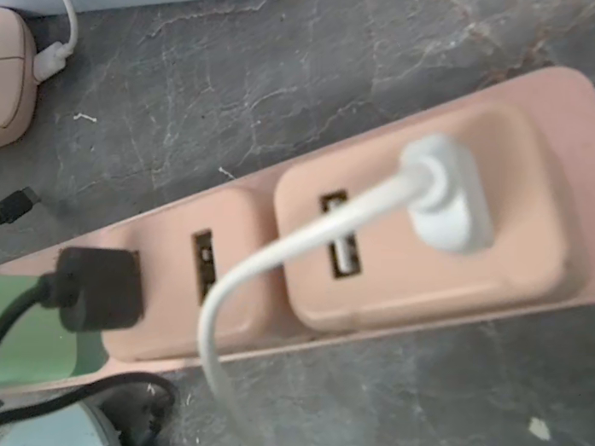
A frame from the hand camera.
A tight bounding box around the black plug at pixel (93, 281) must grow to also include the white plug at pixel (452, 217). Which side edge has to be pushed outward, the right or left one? Right.
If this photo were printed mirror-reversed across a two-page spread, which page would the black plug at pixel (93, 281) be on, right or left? Right.
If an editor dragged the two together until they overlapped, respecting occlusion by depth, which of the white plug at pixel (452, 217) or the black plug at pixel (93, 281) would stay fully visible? The white plug.
